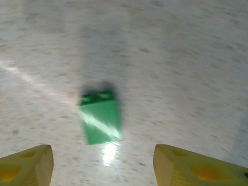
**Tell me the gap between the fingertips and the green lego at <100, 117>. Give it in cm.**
About 6.6 cm

